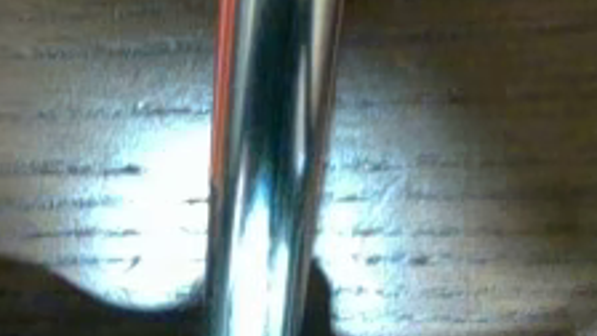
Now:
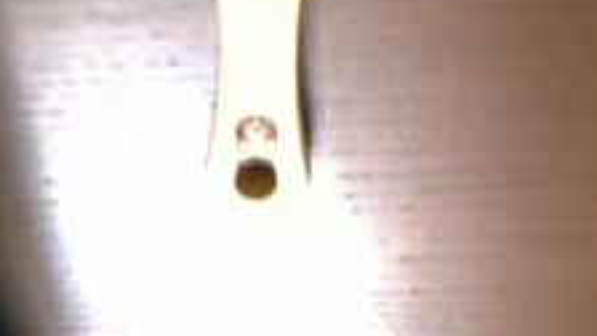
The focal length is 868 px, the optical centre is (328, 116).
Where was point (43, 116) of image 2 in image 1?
out of view
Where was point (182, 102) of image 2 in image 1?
out of view
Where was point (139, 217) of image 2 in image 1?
out of view
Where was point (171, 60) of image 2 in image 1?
out of view
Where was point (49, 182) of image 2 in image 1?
out of view
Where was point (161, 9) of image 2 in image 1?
out of view
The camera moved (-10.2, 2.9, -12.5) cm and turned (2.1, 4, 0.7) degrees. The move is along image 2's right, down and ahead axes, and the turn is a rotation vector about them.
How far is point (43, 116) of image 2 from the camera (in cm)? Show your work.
In image 1: out of view, so can't triangulate
Depth by eye ≈ 21.4 cm
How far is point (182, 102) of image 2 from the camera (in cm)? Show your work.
In image 1: out of view, so can't triangulate
Depth by eye ≈ 21.4 cm
